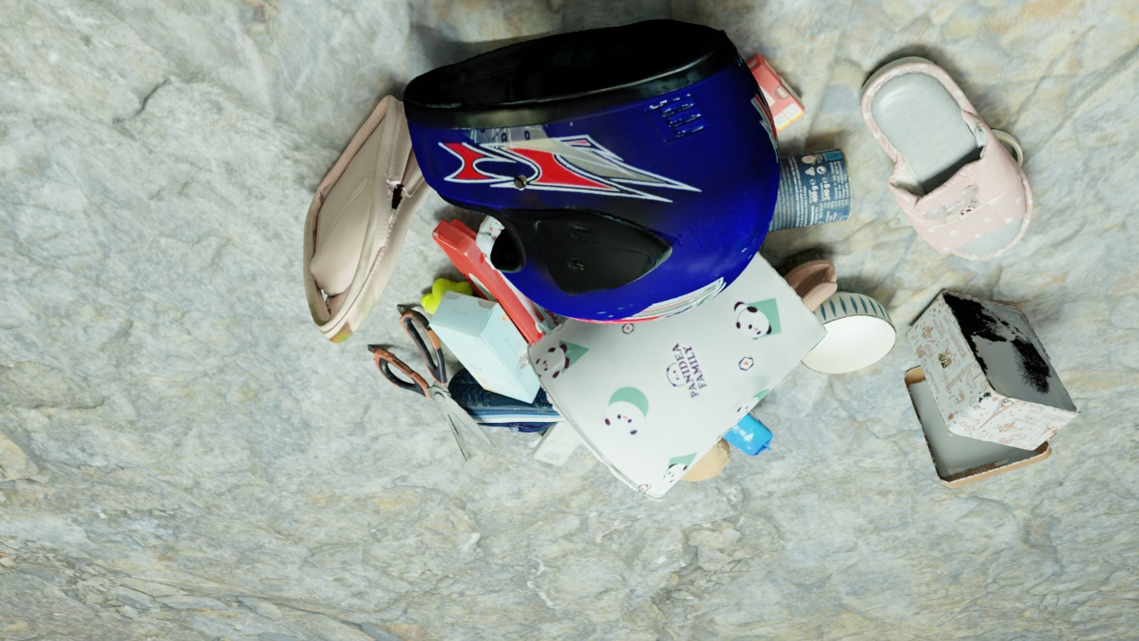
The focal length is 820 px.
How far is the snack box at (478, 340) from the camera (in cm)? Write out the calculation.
Edge pixels: (444, 294), (536, 396)
True size parallel to the image plane ≈ 16.6 cm
Apparent size = √((536 − 444)² + (396 − 294)²) = 137 px
Distance = focal length × true size / apparent size = 820 × 16.6 / 137 = 99.4 cm
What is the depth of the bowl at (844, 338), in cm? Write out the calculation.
Edge pixels: (802, 361), (887, 312)
True size parallel to the image plane ≈ 12.1 cm
Apparent size = √((887 − 802)² + (361 − 312)²) = 98 px
Distance = focal length × true size / apparent size = 820 × 12.1 / 98 = 101.2 cm
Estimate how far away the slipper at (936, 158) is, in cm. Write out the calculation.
Edge pixels: (864, 84), (1019, 240)
True size parallel to the image plane ≈ 22.2 cm
Apparent size = √((1019 − 864)² + (240 − 84)²) = 220 px
Distance = focal length × true size / apparent size = 820 × 22.2 / 220 = 82.7 cm
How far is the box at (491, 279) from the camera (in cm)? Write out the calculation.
Edge pixels: (440, 222), (545, 335)
True size parallel to the image plane ≈ 17.9 cm
Apparent size = √((545 − 440)² + (335 − 222)²) = 154 px
Distance = focal length × true size / apparent size = 820 × 17.9 / 154 = 95.3 cm
